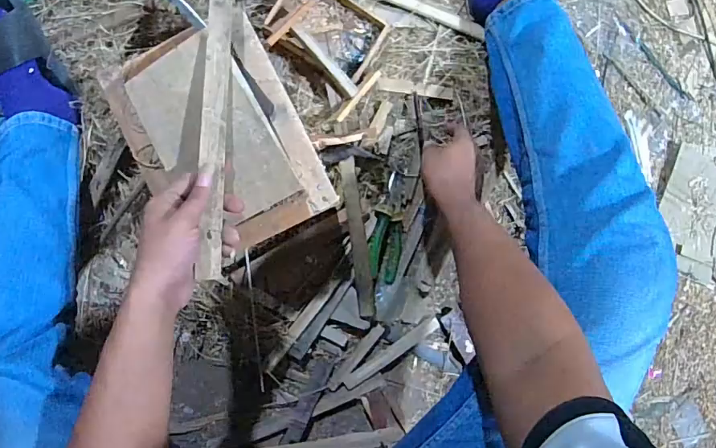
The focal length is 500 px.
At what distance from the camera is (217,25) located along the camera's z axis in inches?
18.83

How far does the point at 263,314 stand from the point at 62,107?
1.362 ft

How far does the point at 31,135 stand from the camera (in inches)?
20.74

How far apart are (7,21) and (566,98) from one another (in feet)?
2.395

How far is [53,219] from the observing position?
0.508m

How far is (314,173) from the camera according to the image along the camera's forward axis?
56.6cm

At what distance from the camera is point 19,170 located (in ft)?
1.647

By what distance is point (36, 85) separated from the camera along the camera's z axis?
551 mm

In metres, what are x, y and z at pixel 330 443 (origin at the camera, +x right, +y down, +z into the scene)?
(-0.028, 0.309, 0.653)

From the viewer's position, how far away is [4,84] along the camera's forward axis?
20.86 inches

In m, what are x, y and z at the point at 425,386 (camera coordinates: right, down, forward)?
(0.123, 0.270, 0.802)

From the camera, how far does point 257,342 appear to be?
68.8 centimetres

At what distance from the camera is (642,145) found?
0.781 m

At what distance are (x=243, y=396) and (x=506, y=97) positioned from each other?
0.580 metres

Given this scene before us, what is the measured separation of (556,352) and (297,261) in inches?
16.84

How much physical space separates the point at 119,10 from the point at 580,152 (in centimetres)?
62.0

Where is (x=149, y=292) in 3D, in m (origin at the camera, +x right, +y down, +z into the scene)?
(-0.177, 0.060, 0.394)
